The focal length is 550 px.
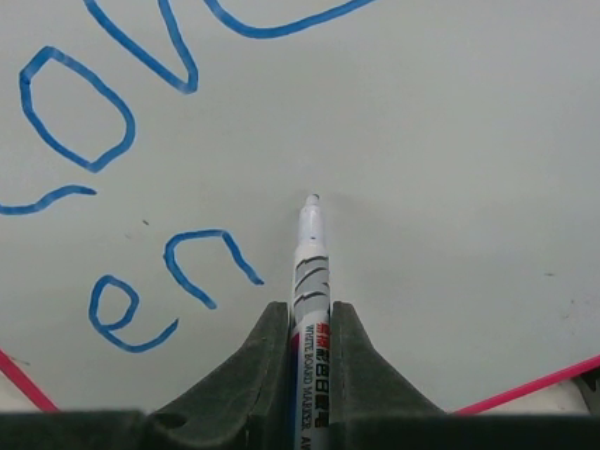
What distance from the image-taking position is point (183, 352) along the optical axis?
22.7 centimetres

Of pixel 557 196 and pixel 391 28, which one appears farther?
pixel 557 196

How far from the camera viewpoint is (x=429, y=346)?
233mm

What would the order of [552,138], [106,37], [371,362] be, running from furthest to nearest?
[552,138] > [106,37] > [371,362]

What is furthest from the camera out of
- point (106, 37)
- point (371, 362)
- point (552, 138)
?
point (552, 138)

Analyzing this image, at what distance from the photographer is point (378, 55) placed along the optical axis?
18.1cm

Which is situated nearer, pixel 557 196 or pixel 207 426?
pixel 207 426

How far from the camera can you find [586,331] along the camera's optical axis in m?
0.233

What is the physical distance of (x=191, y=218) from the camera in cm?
20.3

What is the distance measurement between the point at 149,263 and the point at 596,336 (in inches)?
7.60

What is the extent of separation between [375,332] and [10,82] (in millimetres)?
160

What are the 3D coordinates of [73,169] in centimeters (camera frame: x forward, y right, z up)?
(19.3, -7.6, 1.9)

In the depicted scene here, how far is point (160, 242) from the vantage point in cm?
20.6

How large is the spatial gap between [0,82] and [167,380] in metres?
0.128

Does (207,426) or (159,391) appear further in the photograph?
(159,391)

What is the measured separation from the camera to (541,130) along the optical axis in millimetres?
195

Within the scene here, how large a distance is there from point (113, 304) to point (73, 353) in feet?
0.095

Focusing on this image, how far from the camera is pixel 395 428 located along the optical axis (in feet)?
0.115

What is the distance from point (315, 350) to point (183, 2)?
0.114 meters

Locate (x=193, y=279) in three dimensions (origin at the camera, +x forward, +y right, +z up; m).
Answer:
(0.213, -0.040, -0.021)

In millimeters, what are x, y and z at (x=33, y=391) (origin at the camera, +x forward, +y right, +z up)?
(231, -110, -69)

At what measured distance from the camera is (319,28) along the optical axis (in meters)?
0.177

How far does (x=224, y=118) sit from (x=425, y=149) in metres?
0.071
